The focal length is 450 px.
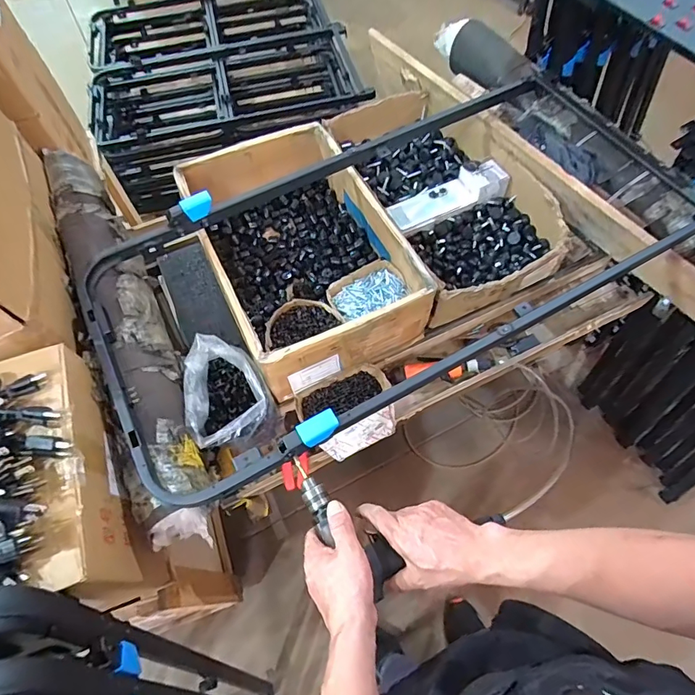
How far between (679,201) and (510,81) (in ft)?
1.648

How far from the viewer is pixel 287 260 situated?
3.401ft

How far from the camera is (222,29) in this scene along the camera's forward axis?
7.327 ft

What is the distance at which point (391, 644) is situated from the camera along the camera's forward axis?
1271 mm

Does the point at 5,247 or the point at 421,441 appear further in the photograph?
the point at 421,441

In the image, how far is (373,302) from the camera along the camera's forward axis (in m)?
0.913

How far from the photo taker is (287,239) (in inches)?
41.87

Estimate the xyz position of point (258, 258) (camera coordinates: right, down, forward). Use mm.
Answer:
(-204, -203, 1035)

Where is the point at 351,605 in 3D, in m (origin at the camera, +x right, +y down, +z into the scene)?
(0.004, 0.278, 0.488)

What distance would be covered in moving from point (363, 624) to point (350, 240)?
75.5 centimetres

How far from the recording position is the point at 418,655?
4.107ft

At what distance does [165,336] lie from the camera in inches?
31.79

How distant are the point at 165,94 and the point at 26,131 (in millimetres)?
1362

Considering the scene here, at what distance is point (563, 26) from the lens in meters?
1.091

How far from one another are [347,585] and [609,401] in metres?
1.424

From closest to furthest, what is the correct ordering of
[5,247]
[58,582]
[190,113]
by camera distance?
[58,582], [5,247], [190,113]

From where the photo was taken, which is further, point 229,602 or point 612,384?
point 612,384

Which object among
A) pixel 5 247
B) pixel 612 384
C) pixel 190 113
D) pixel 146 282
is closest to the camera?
pixel 5 247

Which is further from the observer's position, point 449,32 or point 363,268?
point 449,32

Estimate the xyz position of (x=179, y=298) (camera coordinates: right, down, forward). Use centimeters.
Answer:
(-38.5, -11.3, 103.8)

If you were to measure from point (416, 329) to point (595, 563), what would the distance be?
1.793 ft

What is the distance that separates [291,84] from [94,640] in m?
2.122

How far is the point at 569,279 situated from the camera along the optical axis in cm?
104.8
